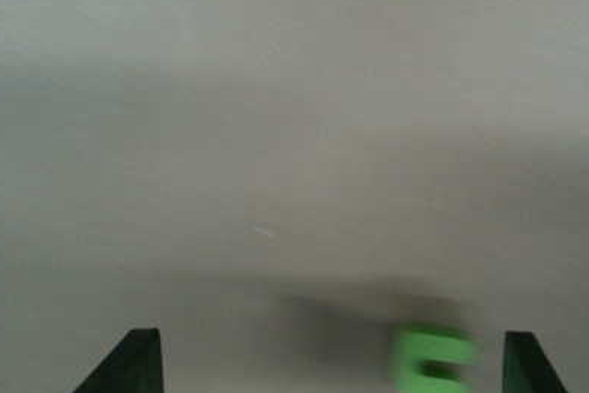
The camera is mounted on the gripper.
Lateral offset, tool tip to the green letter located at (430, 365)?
That's 3.1 centimeters to the right.
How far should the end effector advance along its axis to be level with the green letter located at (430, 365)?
Approx. 3.1 centimeters.
